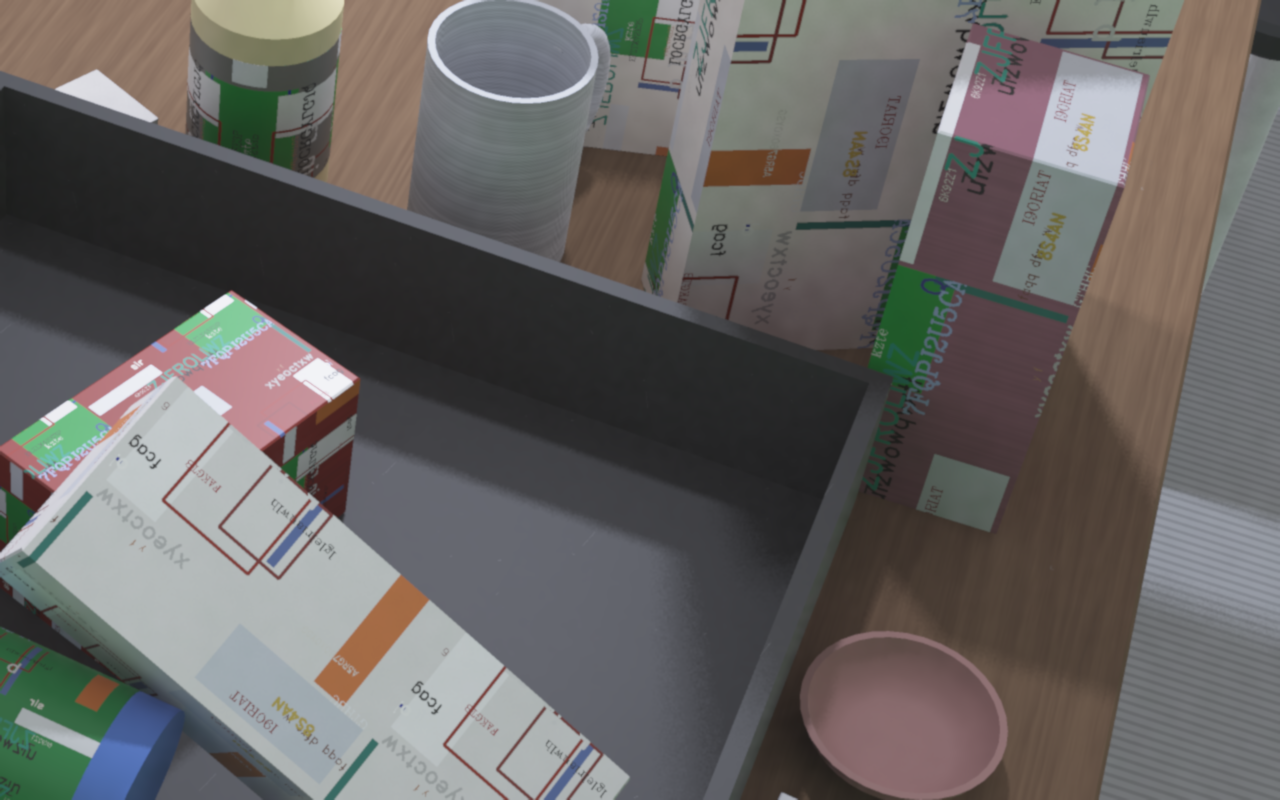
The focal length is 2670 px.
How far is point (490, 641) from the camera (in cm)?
104.5
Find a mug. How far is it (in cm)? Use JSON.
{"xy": [502, 140], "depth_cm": 112.9}
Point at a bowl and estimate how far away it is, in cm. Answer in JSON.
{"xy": [903, 716], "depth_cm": 104.9}
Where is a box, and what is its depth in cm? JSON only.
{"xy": [996, 269], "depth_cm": 103.7}
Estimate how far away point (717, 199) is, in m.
1.115
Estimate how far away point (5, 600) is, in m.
1.022
